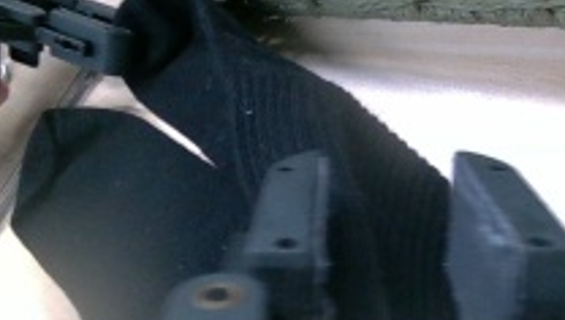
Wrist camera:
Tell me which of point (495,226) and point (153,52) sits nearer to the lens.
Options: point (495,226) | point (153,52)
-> point (495,226)
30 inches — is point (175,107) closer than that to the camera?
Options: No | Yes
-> Yes
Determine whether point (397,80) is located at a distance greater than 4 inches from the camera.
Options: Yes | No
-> Yes
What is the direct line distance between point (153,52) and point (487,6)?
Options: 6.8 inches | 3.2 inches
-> 6.8 inches
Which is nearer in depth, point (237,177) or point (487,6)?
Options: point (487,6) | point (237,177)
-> point (487,6)
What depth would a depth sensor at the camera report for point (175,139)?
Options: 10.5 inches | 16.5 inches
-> 10.5 inches
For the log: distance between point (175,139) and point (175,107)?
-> 0.7 inches
